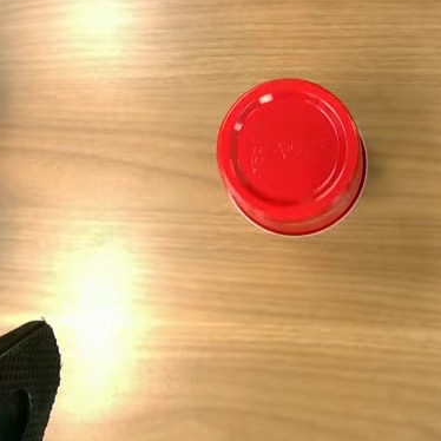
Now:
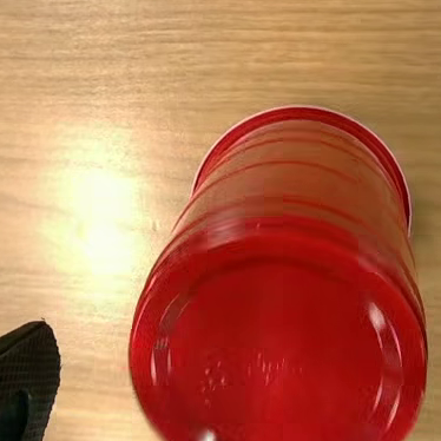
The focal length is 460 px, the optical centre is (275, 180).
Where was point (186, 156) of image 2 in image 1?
hidden
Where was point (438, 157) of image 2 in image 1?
[383, 123]
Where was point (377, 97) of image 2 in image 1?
[344, 86]
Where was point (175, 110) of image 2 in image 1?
[218, 94]
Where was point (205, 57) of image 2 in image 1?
[239, 62]
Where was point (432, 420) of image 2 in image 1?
[390, 315]
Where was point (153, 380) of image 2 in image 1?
[230, 153]
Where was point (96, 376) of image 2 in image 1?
[148, 286]
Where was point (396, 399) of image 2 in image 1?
[346, 158]
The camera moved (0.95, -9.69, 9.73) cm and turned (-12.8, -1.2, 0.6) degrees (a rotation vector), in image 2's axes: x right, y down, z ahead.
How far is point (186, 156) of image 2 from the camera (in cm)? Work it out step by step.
Match in image 1: hidden, so can't triangulate
Depth by eye ≈ 20.3 cm
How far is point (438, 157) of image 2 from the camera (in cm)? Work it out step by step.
Match in image 1: (383, 123)
Lens distortion: small
Corrected for the turn = (383, 123) rotated by (12.8, 1.2, -0.6) degrees = (398, 12)
Disparity in y = 12 - 157 = -145 px
Pixels from centre = 12 - 180 = -168 px
Depth = (focal length · move down - pixels from centre · move ahead) / disparity = (460 · (-9.69) - (-168) · 9.73) / (-145) = (-4457.4 - (-1634.64)) / (-145) = -2822.76 / (-145) = 19.5 cm
